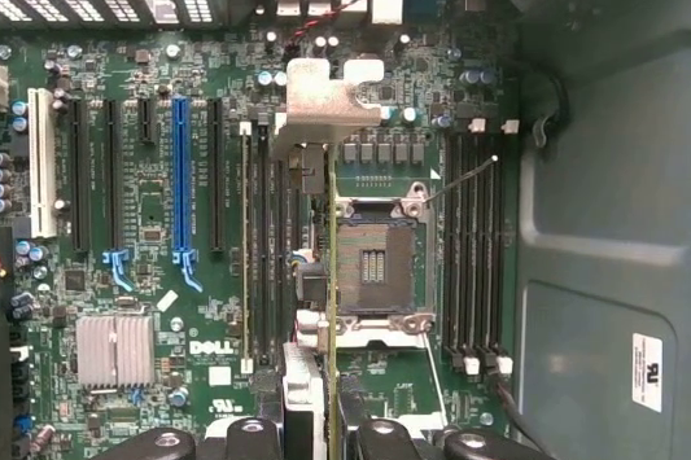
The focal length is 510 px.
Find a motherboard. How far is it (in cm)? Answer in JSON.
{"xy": [165, 235], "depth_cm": 31.0}
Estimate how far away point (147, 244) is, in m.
0.310
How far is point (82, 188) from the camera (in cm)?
29.9
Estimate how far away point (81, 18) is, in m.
0.287
